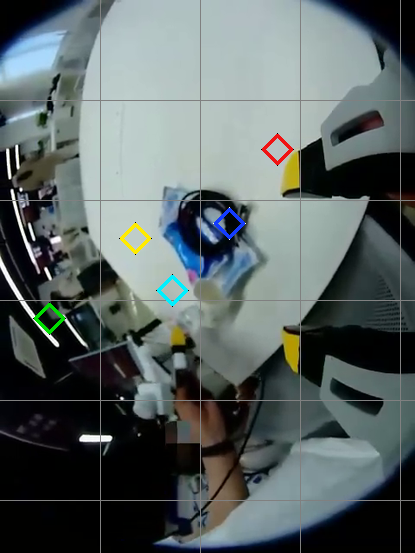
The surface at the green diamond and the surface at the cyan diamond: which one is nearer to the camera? The surface at the cyan diamond
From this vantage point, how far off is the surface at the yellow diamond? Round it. 53 centimetres
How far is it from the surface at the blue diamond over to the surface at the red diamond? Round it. 12 centimetres
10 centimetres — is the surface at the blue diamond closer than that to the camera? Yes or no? No
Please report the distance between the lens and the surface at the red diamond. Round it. 17 centimetres
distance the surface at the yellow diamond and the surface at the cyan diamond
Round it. 20 centimetres
